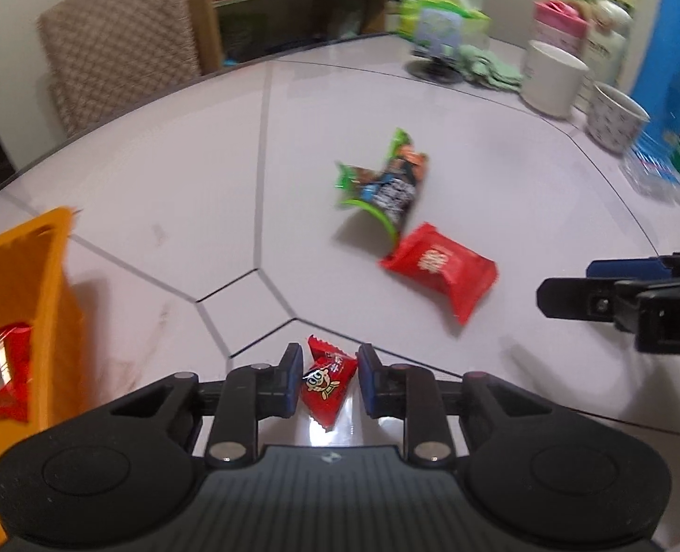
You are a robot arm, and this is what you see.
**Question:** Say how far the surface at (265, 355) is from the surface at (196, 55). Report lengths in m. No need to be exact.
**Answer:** 1.00

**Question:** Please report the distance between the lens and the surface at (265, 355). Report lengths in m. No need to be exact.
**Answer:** 0.19

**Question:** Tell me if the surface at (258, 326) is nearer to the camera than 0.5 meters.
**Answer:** yes

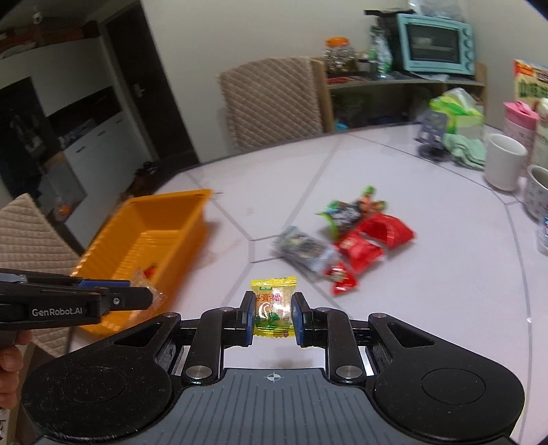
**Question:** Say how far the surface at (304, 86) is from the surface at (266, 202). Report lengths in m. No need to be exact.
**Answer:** 0.86

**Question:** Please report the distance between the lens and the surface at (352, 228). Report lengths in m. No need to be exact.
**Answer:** 0.34

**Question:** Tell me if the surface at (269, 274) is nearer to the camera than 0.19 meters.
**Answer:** no

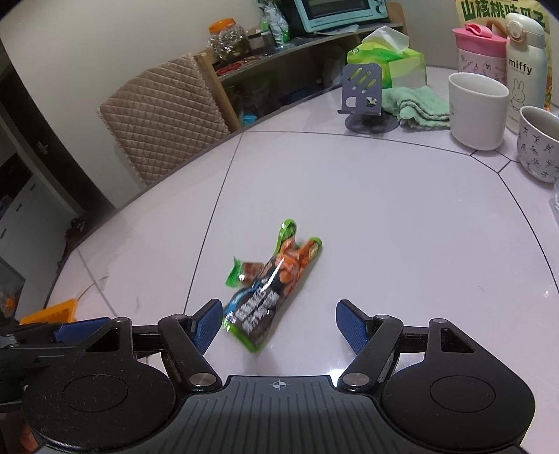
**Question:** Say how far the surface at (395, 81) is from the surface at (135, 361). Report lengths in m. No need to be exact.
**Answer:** 0.49

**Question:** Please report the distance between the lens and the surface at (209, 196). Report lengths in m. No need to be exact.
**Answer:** 0.37

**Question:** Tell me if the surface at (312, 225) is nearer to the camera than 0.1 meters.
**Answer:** no

